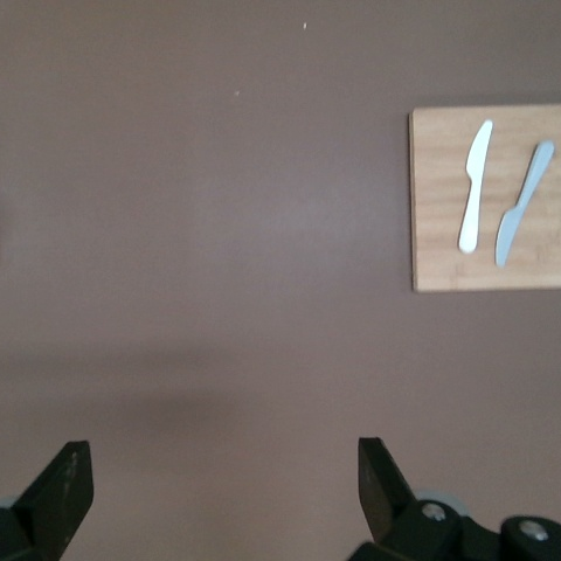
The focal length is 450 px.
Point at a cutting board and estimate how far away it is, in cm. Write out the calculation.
Pixel: (560, 250)
Edge pixels: (517, 106), (521, 287)
Span in pixels = √((521 − 517)² + (287 − 106)²) = 181 px
Actual span ≈ 23.8 cm
Distance = focal length × actual span / span in pixels = 450 × 23.8 / 181 = 59.2 cm
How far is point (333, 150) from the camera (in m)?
0.601
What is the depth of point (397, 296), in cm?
60.5
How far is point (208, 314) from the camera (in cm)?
60.5
